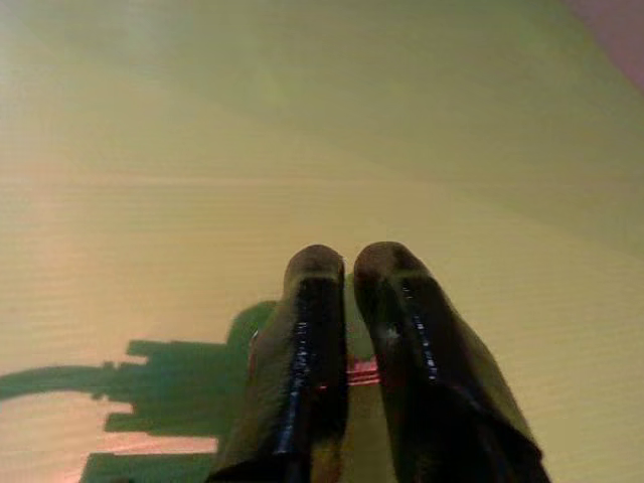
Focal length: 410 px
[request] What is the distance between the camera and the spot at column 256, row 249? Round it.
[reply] 13 centimeters
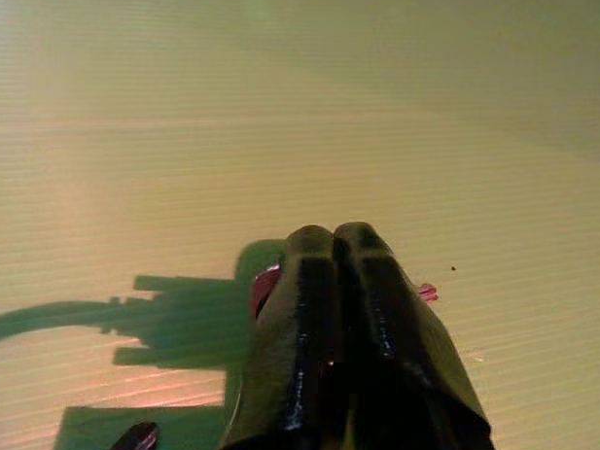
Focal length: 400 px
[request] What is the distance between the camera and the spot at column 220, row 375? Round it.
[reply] 12 centimeters
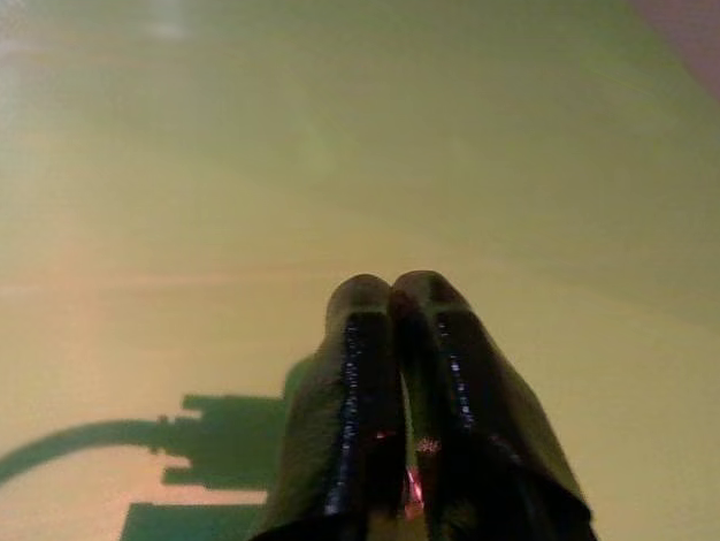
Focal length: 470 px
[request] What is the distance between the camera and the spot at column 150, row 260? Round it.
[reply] 15 centimeters
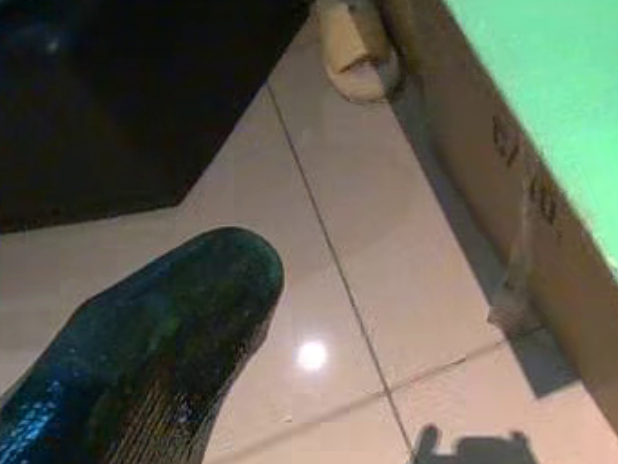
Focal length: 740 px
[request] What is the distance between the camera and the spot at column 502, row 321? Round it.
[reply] 82 centimeters
